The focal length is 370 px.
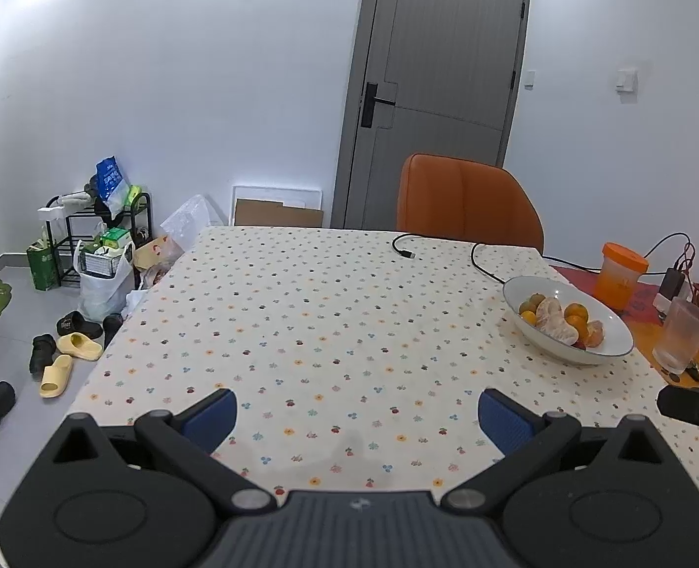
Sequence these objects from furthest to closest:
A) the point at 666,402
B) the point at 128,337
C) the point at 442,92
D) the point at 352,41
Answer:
the point at 442,92 → the point at 352,41 → the point at 128,337 → the point at 666,402

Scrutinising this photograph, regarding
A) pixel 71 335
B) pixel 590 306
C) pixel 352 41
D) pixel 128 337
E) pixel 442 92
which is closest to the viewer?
pixel 128 337

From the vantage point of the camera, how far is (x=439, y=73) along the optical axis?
1.611 meters

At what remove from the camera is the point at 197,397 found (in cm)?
28.5

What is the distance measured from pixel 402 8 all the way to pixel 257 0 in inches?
28.18

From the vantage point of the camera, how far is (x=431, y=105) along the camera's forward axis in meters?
1.688

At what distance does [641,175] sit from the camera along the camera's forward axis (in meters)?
0.890

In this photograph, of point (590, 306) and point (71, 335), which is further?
point (71, 335)

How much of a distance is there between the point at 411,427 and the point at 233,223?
1715mm

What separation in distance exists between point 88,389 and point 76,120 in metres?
2.065

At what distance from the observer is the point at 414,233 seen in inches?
28.34

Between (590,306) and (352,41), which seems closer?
(590,306)

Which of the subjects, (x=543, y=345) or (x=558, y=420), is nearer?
(x=558, y=420)

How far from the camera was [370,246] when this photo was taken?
643mm

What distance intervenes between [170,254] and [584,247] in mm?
1880

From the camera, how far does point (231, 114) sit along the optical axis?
1634 mm

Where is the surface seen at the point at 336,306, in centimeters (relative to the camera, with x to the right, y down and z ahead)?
(-1.6, 2.7, 45.1)

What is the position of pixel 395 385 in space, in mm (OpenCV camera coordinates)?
(43, 95, 334)

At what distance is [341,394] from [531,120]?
70.49 inches

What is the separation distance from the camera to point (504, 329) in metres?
0.452

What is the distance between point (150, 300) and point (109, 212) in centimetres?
157.5

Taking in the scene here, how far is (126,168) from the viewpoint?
167.0cm

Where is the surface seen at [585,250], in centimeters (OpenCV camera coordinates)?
(90.6, -14.3, 120.5)
